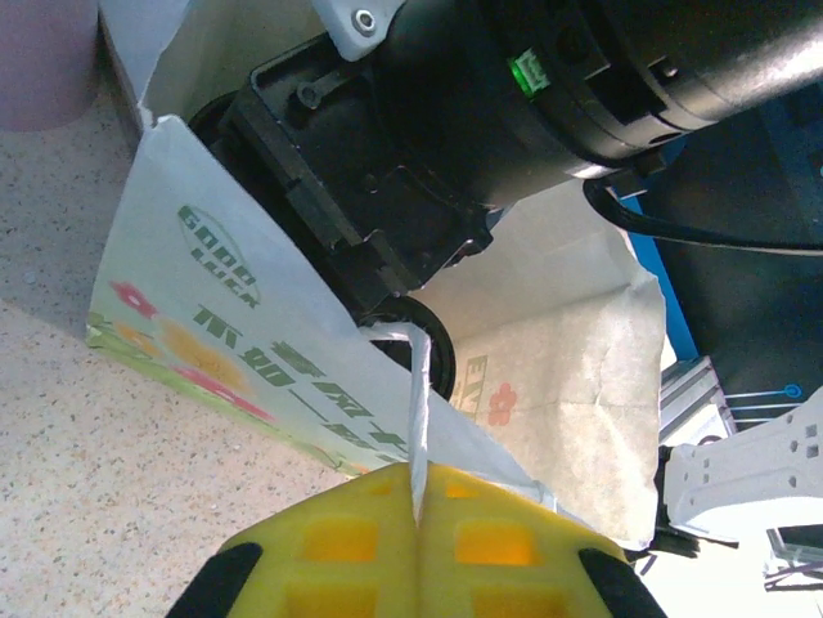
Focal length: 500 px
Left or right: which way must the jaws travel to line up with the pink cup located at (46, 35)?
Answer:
left
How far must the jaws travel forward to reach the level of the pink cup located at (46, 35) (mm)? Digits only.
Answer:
243
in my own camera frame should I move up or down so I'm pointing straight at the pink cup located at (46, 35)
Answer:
up
